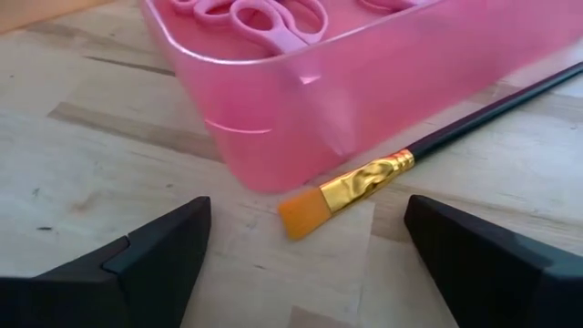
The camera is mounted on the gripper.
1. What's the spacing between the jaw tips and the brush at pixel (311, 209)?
0.5 centimeters
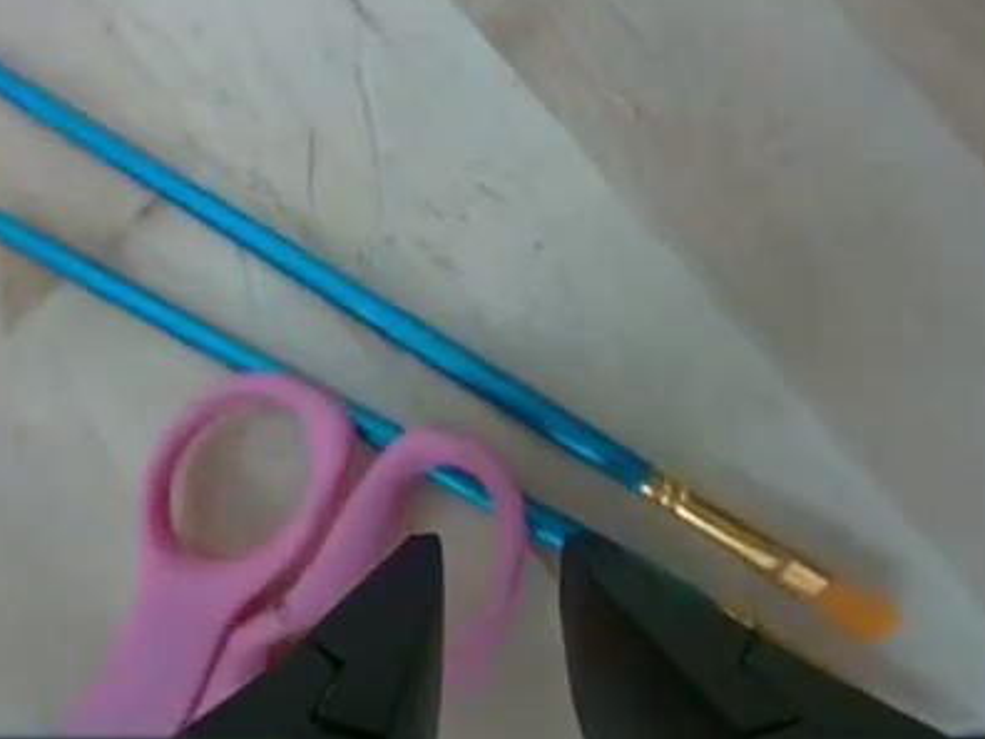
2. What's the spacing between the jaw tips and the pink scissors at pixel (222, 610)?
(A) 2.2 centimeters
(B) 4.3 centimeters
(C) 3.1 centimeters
(B) 4.3 centimeters
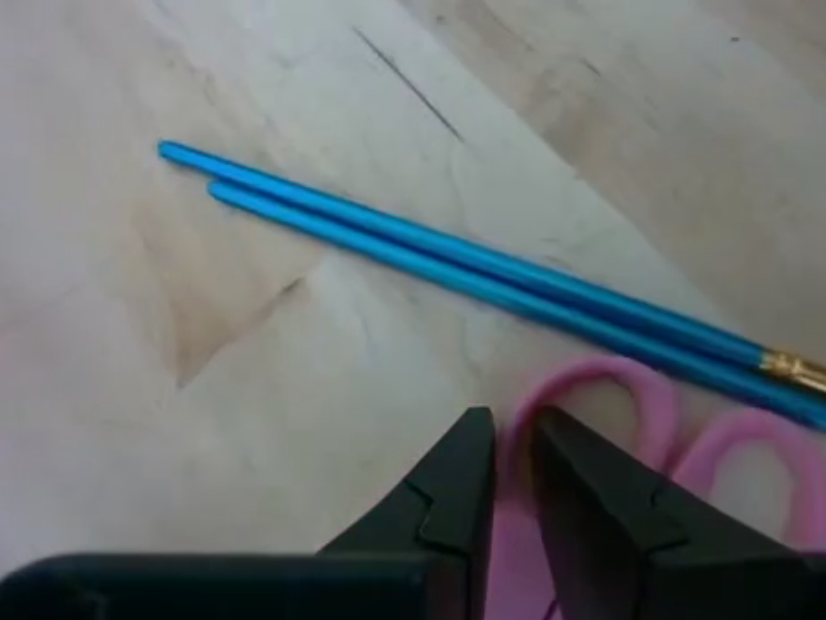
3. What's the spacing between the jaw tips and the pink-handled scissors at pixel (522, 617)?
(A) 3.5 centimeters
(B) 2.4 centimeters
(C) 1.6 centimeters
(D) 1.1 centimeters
(A) 3.5 centimeters
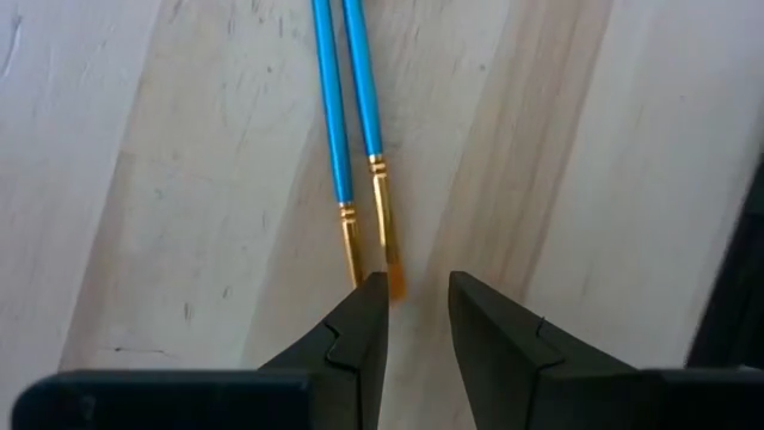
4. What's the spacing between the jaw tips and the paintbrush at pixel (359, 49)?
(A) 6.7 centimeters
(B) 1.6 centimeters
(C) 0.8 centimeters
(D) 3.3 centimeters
(A) 6.7 centimeters
